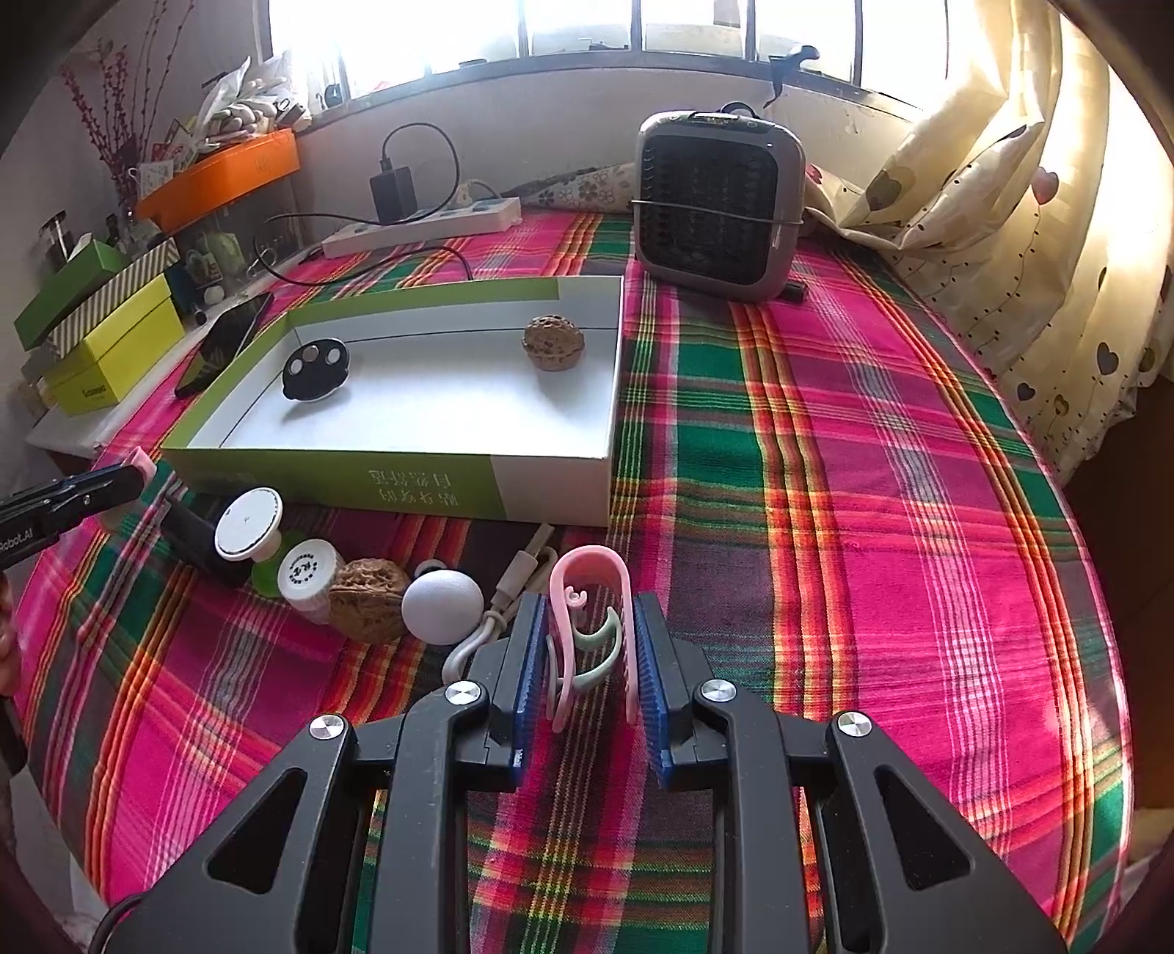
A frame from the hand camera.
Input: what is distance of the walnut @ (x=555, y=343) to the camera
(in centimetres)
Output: 21 cm
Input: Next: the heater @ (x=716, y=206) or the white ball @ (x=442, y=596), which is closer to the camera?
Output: The white ball
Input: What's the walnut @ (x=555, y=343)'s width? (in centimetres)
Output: 3 cm
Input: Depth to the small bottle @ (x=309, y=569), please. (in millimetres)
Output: 136 mm
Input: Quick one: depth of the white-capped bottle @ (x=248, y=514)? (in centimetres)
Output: 14 cm
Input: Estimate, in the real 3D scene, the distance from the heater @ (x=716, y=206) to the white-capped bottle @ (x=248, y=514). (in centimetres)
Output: 30 cm
